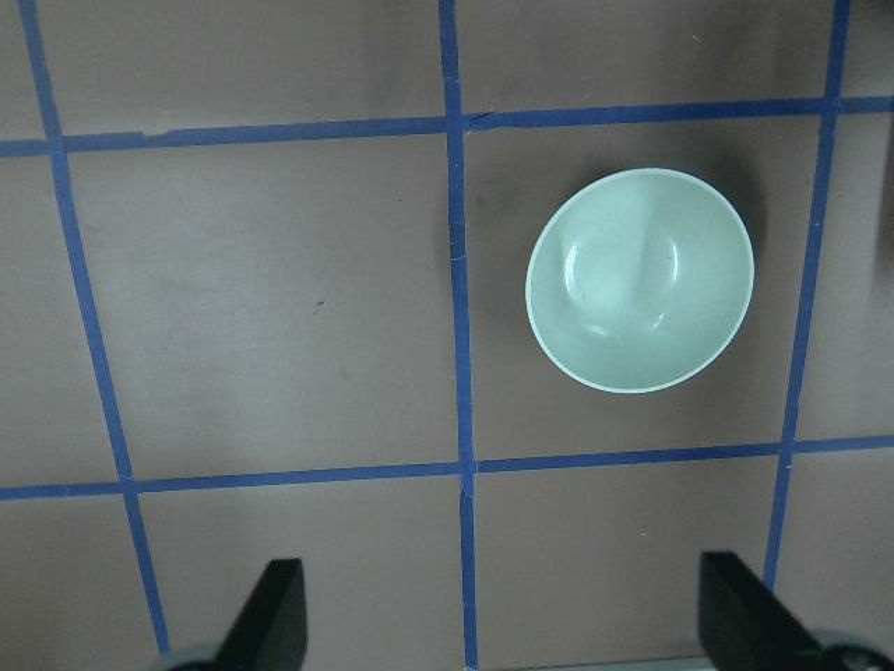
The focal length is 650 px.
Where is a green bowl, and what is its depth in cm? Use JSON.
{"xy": [637, 287], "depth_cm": 42.9}
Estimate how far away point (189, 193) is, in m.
0.407
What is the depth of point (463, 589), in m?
0.509
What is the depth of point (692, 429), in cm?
47.2
